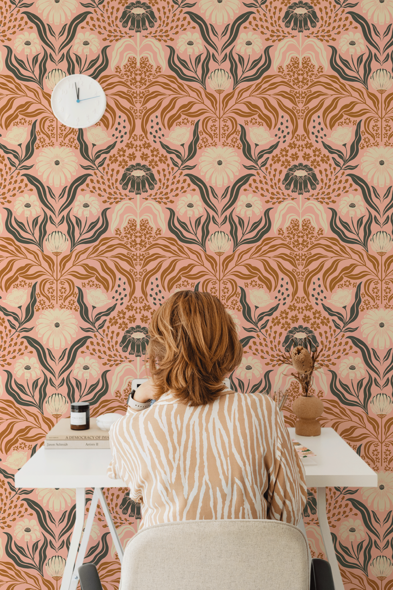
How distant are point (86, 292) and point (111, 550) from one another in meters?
1.07

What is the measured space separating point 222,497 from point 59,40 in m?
1.87

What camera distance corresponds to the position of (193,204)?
2.02 metres

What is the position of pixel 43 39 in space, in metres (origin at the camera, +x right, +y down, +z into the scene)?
(-0.63, -1.05, 2.01)

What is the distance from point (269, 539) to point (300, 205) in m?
1.45

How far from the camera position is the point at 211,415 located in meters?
1.05

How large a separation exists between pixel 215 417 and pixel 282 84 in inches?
59.5

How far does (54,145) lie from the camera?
2020 millimetres

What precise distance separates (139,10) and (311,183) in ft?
3.27

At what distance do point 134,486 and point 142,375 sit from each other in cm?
95

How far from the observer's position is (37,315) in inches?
79.8

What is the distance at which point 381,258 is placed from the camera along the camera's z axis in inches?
79.9

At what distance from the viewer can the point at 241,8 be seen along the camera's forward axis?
200 cm

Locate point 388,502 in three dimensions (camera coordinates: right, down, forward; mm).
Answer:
(792, 855, 2027)

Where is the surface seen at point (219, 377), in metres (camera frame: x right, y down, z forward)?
(0.05, 0.19, 1.12)

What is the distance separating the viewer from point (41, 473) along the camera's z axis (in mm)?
1482

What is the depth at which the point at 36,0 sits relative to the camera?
2006 mm

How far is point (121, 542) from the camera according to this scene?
202cm
